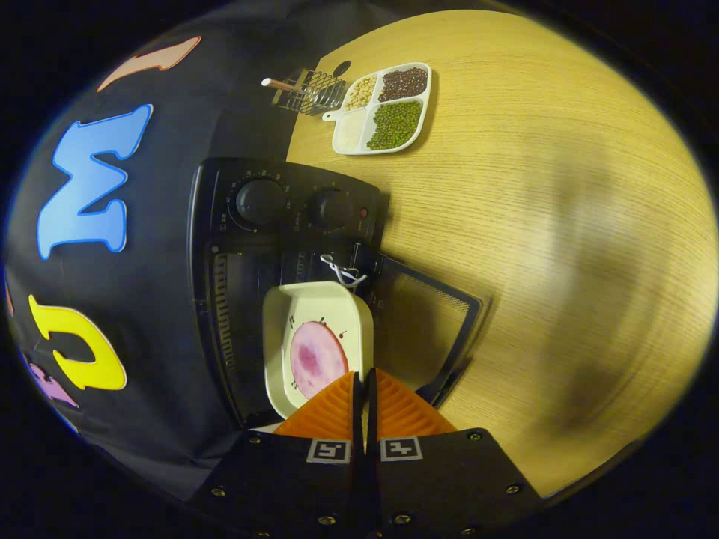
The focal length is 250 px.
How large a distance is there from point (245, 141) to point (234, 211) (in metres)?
0.363

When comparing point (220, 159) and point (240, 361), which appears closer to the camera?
point (220, 159)

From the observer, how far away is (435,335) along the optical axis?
0.582ft

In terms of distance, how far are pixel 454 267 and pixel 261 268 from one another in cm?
17.0

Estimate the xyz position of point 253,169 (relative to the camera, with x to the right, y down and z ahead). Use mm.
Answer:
(-76, -82, 147)

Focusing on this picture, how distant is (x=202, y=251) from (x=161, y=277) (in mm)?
378

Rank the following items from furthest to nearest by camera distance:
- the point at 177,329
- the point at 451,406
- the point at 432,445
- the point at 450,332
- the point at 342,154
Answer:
the point at 177,329 → the point at 342,154 → the point at 451,406 → the point at 450,332 → the point at 432,445

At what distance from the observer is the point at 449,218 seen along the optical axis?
0.668 feet

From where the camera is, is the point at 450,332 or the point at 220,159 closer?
the point at 220,159

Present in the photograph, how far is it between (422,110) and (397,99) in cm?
4.8

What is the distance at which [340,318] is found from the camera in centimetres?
16.1

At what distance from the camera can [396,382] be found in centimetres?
11.9

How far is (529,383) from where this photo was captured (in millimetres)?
146

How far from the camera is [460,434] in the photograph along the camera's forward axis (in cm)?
6.0

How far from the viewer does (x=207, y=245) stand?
14.7 centimetres

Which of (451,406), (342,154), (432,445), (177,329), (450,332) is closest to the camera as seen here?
(432,445)

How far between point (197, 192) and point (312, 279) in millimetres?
140

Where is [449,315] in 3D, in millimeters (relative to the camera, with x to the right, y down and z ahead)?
(66, 38, 165)

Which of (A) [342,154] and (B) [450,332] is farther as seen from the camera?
(A) [342,154]

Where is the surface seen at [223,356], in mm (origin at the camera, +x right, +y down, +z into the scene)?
(-131, 94, 190)

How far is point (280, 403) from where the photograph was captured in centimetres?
19.7

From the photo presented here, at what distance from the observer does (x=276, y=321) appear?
218 millimetres

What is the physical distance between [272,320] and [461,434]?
0.198 m
